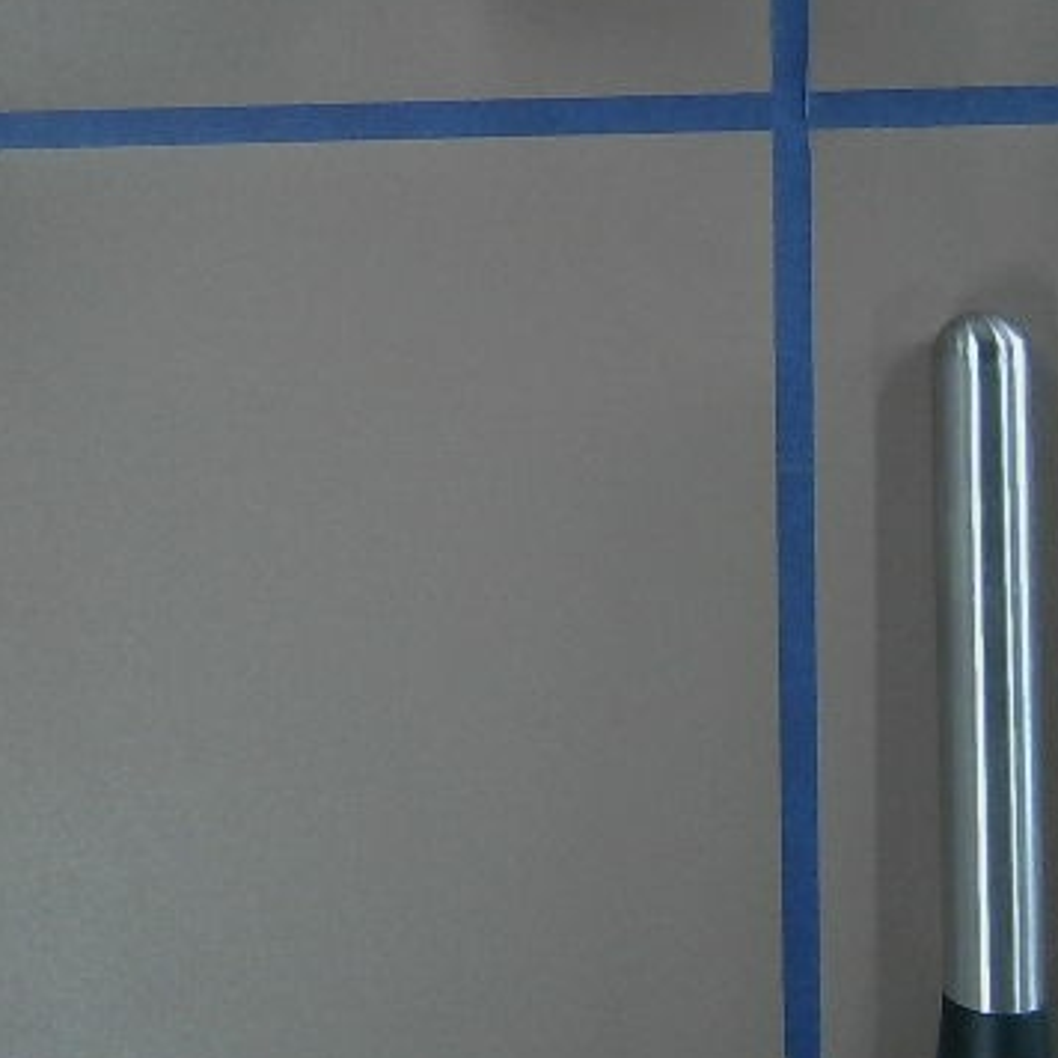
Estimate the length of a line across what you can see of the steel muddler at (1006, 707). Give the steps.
Physical size ≈ 2.6 cm
Edge pixels: (940, 707), (1044, 707)
Size in the image = 1044 - 940 = 104 px
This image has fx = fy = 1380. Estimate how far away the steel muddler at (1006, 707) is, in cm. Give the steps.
Distance = focal length * physical size / size in the image = 1380 * 2.6 / 104 = 34.5 cm
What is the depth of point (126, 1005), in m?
0.377
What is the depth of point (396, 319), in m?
0.367
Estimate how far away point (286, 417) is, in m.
0.370
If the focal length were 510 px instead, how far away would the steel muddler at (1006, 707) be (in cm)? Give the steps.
Distance = focal length * physical size / size in the image = 510 * 2.6 / 104 = 12.8 cm
